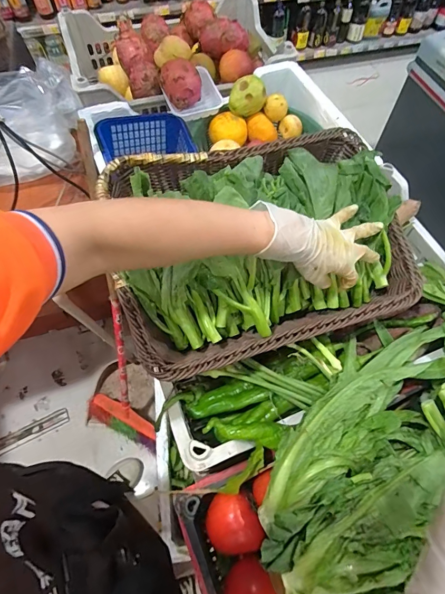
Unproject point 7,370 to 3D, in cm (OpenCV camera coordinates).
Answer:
(-87.1, 29.4, 148.6)

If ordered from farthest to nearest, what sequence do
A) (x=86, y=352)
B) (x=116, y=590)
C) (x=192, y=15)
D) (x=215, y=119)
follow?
1. (x=86, y=352)
2. (x=192, y=15)
3. (x=215, y=119)
4. (x=116, y=590)

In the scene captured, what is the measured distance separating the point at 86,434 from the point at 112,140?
3.596 ft

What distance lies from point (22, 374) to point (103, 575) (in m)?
1.26

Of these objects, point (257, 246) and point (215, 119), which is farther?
point (215, 119)

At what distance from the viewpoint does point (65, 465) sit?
57.4 cm

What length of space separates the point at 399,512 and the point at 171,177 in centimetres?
50.5

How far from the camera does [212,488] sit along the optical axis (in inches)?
18.40

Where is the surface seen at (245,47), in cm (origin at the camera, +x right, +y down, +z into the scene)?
(5.8, -63.7, 88.1)

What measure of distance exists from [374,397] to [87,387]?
4.105 ft

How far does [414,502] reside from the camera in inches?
16.35

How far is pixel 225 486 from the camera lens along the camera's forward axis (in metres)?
0.47

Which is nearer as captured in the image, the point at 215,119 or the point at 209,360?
the point at 209,360

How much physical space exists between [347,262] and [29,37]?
7.992 feet

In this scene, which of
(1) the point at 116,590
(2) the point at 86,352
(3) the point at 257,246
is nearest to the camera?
(3) the point at 257,246

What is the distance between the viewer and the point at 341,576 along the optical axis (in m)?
0.36

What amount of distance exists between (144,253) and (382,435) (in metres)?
0.36

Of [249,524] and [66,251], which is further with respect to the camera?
[249,524]

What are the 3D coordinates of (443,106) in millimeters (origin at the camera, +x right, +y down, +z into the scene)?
(985, -850, 1533)

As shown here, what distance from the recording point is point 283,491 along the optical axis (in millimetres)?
400

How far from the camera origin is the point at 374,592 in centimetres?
38.1

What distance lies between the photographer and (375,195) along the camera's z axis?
1.522ft

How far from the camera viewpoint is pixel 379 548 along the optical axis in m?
0.38
